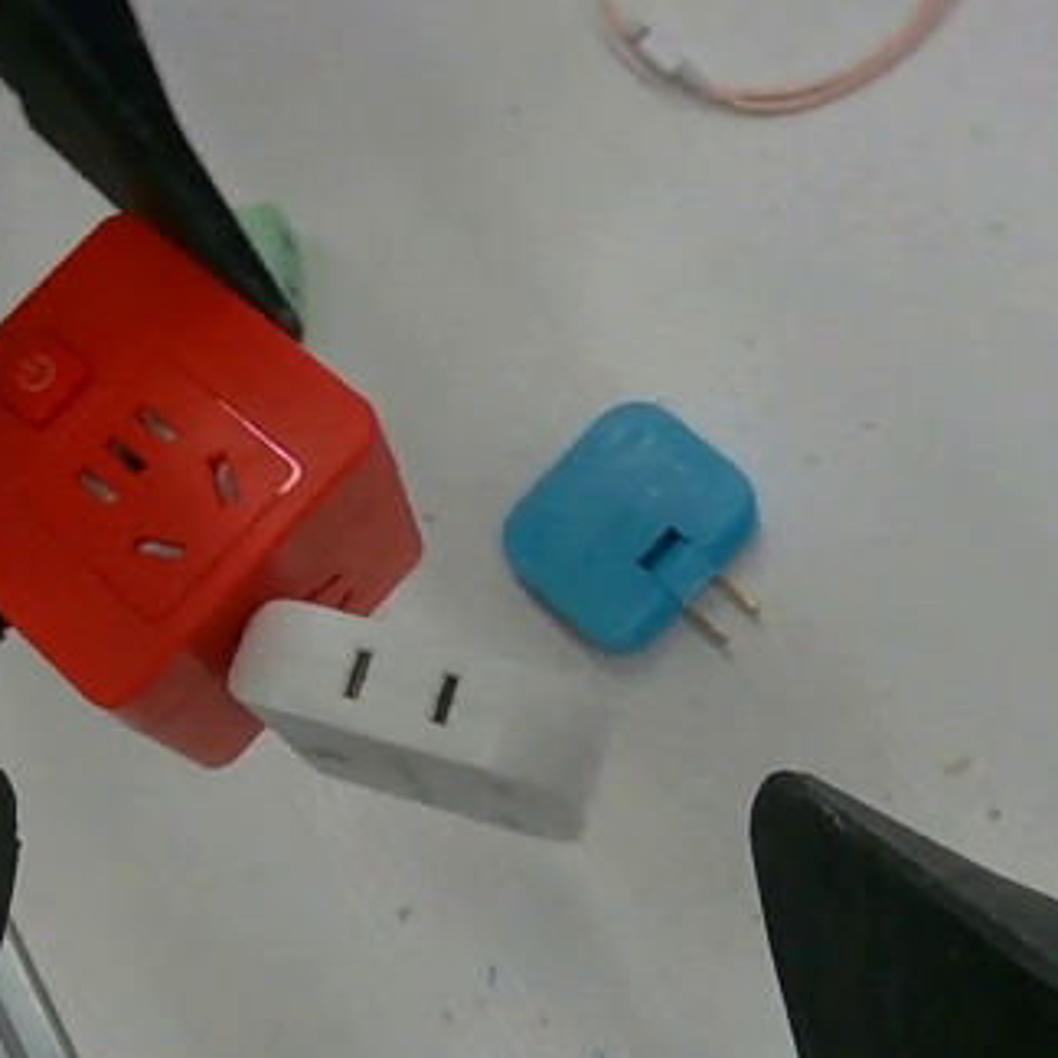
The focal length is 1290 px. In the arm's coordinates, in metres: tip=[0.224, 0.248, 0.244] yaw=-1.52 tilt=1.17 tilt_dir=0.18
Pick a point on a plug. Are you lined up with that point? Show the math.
Plug: pixel (488, 739)
Going straight down, the gripper lands at: (627, 921)
Offset right in the image ~ 0.007 m, ignoring height (the point only appears left of the landing spot because of the viewpoint)
Offset up in the image ~ 0.013 m
Image right, in the arm's axes = (cos(yaw), sin(yaw)) = (cos(-1.52), sin(-1.52)) = (0.051, -0.999)
Image up, in the arm's axes = (-sin(yaw), cos(yaw)) = (0.999, 0.051)
Move = offset right * image right + offset up * image up = 0.007 * (0.051, -0.999) + 0.013 * (0.999, 0.051) = (0.013, -0.006) m
New position = tip + move = (0.224, 0.248) + (0.013, -0.006) = (0.237, 0.242) m
Length of the move = sqrt(0.013**2 + (-0.006)**2) = 0.014 m
Lined up (within 0.02 m)? 0.014 < 0.02, so yes
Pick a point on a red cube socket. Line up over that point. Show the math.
Red cube socket: pixel (142, 471)
Going straight down, the gripper lands at: (627, 921)
Offset right in the image ~ -0.043 m
Offset up in the image ~ 0.054 m
Image right, in the arm's axes = (cos(yaw), sin(yaw)) = (cos(-1.52), sin(-1.52)) = (0.051, -0.999)
Image up, in the arm's axes = (-sin(yaw), cos(yaw)) = (0.999, 0.051)
Move = offset right * image right + offset up * image up = -0.043 * (0.051, -0.999) + 0.054 * (0.999, 0.051) = (0.052, 0.046) m
New position = tip + move = (0.224, 0.248) + (0.052, 0.046) = (0.276, 0.294) m
Length of the move = sqrt(0.052**2 + 0.046**2) = 0.069 m
Lined up before moving (within 0.02 m)? 0.069 >= 0.02, so no
